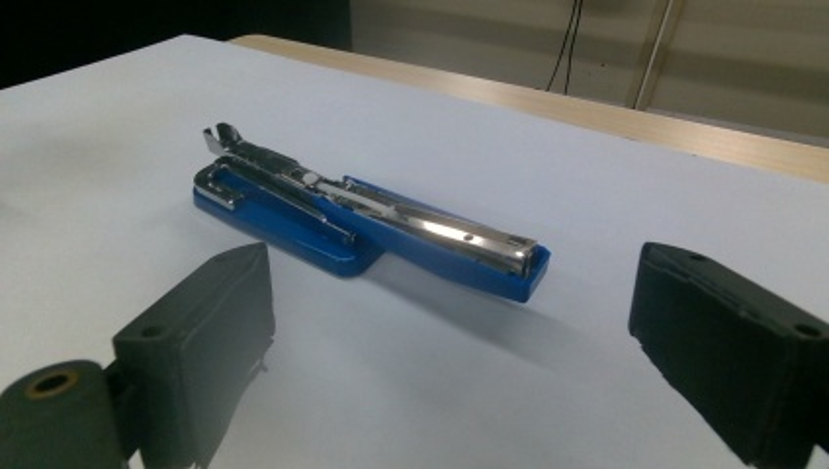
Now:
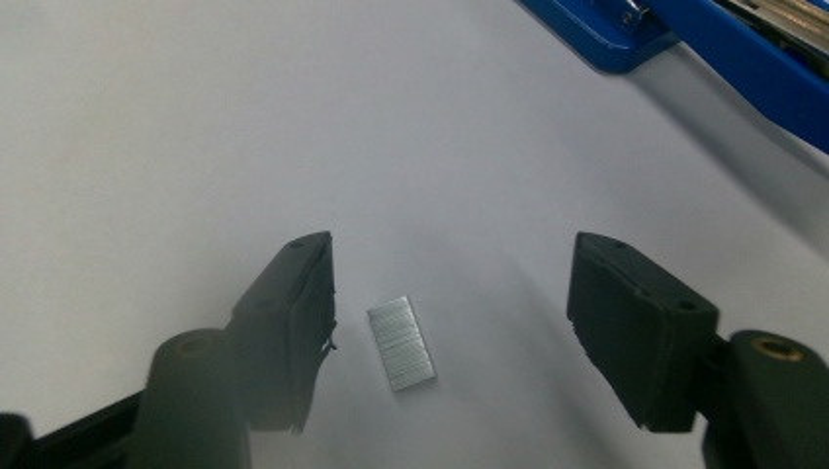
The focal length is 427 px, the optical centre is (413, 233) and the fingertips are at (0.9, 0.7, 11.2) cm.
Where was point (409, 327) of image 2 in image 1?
out of view
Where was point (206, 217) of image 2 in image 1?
out of view
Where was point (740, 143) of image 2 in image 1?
[447, 299]
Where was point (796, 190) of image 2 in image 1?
[490, 319]
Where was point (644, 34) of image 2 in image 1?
[360, 248]
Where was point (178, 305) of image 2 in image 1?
out of view
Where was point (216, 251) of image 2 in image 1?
out of view
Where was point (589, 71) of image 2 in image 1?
[333, 279]
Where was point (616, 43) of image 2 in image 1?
[344, 257]
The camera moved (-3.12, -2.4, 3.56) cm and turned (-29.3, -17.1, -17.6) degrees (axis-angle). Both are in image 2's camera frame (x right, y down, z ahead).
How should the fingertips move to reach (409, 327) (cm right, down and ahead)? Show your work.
Match in image 1: out of view, so can't triangulate
Depth by eye ≈ 12.7 cm
Right of the camera = (x - centre x) · depth / focal length = (409 - 413) · 12.7 / 427 = -0.1 cm
Down from the camera = (y - centre y) · depth / focal length = (327 - 233) · 12.7 / 427 = 2.8 cm
Offset = (right, down, depth) - fingertips = (-0.1, 2.8, 12.7) - (0.9, 0.7, 11.2) = (-1.0, 2.1, 1.5) cm
Is that point where the fingertips would close? no
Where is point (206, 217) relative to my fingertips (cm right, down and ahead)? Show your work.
Match in image 1: out of view, so can't triangulate
Depth by eye ≈ 14.7 cm
Right of the camera = (x - centre x) · depth / focal length = (206 - 413) · 14.7 / 427 = -7.1 cm
Down from the camera = (y - centre y) · depth / focal length = (217 - 233) · 14.7 / 427 = -0.6 cm
Offset = (right, down, depth) - fingertips = (-7.1, -0.6, 14.7) - (0.9, 0.7, 11.2) = (-8.0, -1.3, 3.5) cm
Is that point where the fingertips would close? no
